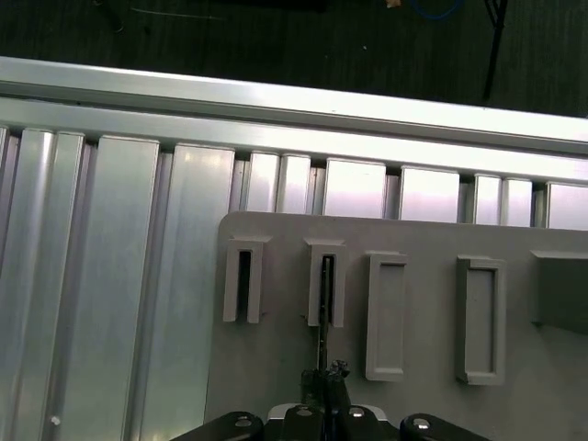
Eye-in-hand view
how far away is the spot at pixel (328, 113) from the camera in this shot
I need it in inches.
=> 7.4
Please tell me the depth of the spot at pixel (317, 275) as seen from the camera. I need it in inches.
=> 6.1
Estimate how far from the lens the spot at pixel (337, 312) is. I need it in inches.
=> 6.2
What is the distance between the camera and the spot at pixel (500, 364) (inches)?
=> 6.6
